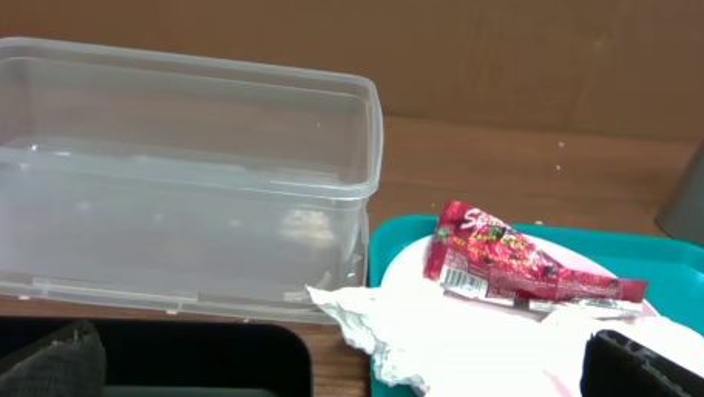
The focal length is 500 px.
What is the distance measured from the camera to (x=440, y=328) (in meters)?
0.310

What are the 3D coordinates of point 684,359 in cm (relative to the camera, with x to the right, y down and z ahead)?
(19.4, 9.4, 29.8)

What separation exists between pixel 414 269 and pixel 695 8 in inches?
18.99

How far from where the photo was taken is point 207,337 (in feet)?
0.844

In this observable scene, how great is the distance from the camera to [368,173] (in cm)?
28.5

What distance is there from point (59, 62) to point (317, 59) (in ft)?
0.890

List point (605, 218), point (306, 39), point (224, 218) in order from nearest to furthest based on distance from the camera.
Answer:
point (224, 218)
point (605, 218)
point (306, 39)

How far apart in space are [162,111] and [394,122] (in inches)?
10.78

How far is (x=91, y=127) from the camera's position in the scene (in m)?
0.445

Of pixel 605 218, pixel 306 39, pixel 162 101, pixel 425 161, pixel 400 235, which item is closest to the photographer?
pixel 400 235

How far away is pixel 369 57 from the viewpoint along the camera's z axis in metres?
0.580

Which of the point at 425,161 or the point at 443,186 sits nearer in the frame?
the point at 443,186

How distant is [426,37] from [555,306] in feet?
1.157

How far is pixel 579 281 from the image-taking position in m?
0.320

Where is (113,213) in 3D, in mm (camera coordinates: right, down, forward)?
(-138, 9, 287)

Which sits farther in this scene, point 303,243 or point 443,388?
point 303,243

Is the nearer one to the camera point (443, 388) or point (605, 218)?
point (443, 388)

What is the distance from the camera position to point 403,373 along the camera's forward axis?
0.258 m

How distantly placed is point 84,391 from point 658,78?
2.257ft

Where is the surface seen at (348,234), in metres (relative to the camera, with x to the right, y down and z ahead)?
(-0.002, 0.020, 0.293)

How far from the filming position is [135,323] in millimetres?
249

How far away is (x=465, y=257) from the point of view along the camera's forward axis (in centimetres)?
34.3

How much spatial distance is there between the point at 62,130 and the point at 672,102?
688 mm
